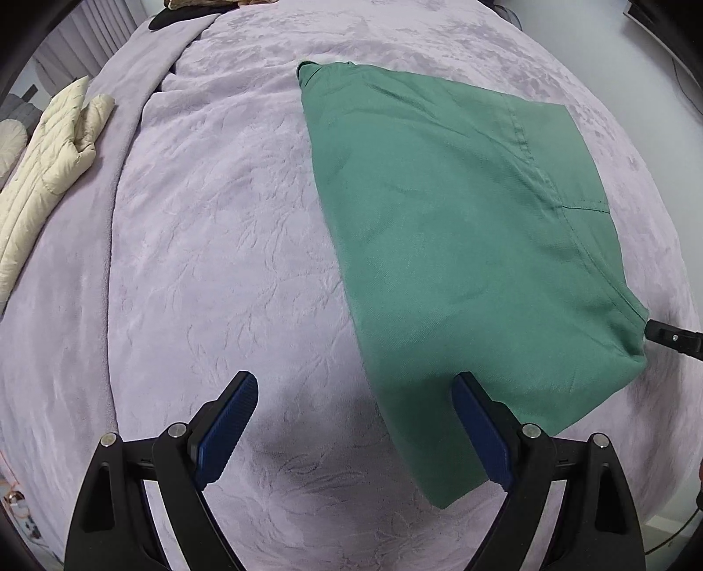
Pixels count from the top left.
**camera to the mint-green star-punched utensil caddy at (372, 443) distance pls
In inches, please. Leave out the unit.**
no mint-green star-punched utensil caddy in view

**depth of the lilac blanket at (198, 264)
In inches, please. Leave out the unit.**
7.3

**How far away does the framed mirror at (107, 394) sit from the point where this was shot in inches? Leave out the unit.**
not in this picture

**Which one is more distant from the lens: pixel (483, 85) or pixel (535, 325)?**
pixel (483, 85)

